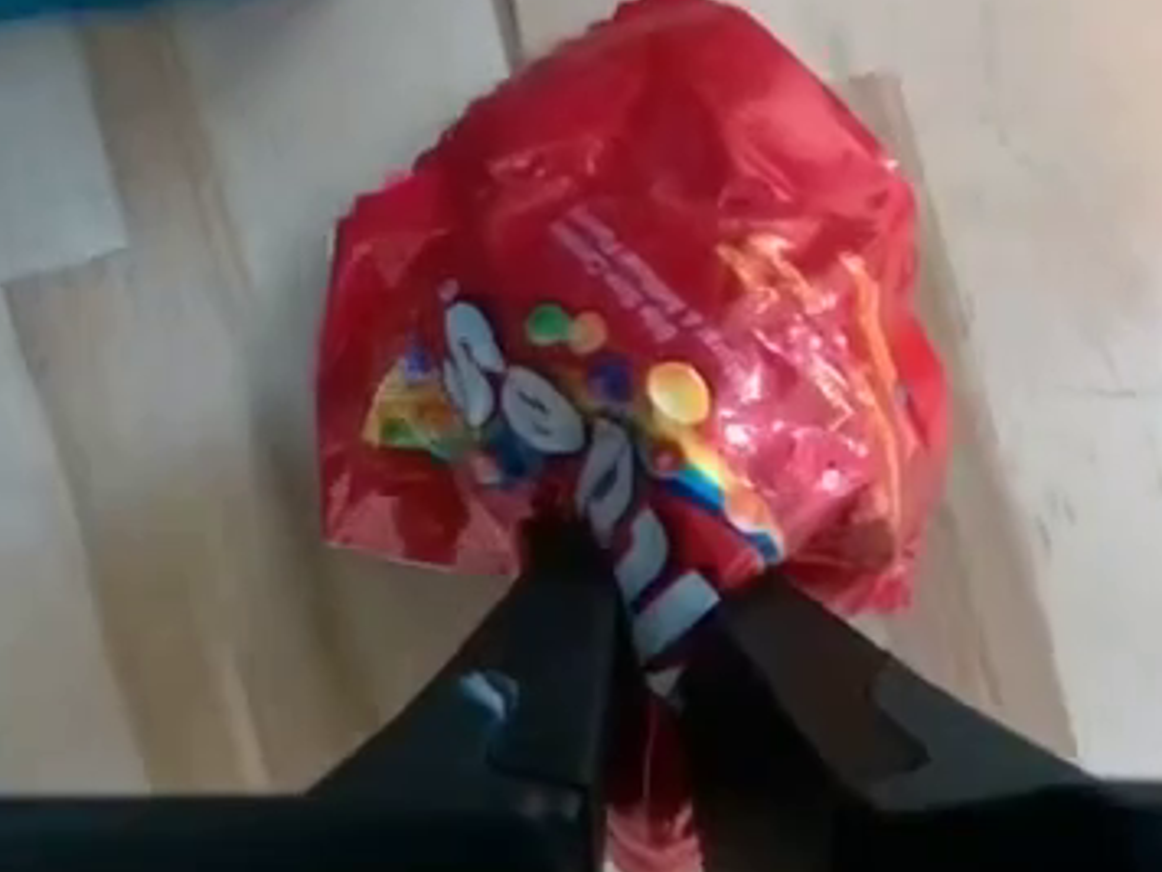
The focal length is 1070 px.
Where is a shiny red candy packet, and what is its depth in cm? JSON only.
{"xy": [628, 308], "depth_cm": 9.3}
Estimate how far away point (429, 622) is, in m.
0.115
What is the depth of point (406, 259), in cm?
10.4
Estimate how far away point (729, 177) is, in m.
0.096
